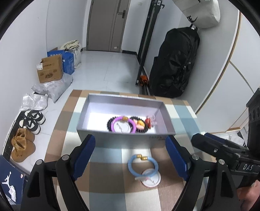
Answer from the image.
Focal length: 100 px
- Next: the checked table near column 103, row 184 or the surface at column 134, row 60, which is closer to the camera?
- the checked table near column 103, row 184
- Quick one: depth of the box near column 123, row 139 (millimetres)?
- 172mm
- Out of the surface at column 129, row 23 and the surface at column 125, row 165, which is closer in?
- the surface at column 125, row 165
- If you measured from the camera, would the surface at column 136, row 56 or the surface at column 74, row 85 be closer?
- the surface at column 74, row 85
- The surface at column 67, row 35 or the surface at column 142, row 158, farther from camera?
- the surface at column 67, row 35
- In the actual world, the checked table near column 103, row 184 is how far from the box near column 123, row 139 (millimetres)?
- 94mm
